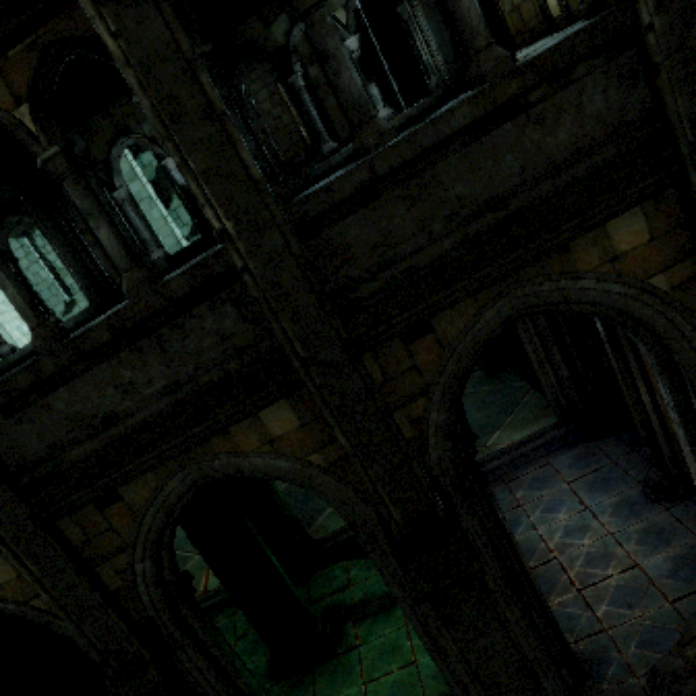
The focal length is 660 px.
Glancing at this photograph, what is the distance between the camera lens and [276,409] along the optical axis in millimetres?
5804

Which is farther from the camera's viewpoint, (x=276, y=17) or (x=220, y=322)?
(x=276, y=17)

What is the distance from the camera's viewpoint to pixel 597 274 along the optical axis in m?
5.75

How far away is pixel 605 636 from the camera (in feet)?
25.7

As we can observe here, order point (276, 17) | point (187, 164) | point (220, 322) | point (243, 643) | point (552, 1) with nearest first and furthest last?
point (187, 164)
point (220, 322)
point (276, 17)
point (243, 643)
point (552, 1)

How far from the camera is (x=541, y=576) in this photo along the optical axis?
30.3 ft

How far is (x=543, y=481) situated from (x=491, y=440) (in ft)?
6.09

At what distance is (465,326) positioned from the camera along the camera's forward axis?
18.9 feet

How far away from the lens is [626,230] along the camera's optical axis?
5698 mm

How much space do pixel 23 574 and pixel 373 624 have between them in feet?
19.4

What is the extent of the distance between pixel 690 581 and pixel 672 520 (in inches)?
47.2

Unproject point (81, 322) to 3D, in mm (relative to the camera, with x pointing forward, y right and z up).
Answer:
(10943, -4476, 358)

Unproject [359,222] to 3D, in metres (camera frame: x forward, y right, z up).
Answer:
(5.47, 0.07, 0.92)

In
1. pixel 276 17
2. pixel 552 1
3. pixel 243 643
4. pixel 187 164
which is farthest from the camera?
pixel 552 1

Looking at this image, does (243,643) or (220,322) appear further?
(243,643)

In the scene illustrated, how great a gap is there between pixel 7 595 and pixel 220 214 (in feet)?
14.1

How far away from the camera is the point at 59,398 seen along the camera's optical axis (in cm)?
559

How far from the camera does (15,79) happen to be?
16.8ft

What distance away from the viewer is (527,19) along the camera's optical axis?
58.4 feet

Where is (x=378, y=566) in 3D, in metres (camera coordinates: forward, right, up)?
(6.57, 0.30, -2.28)

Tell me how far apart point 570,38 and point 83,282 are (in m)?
8.13

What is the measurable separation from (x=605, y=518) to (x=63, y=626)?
7.57 meters
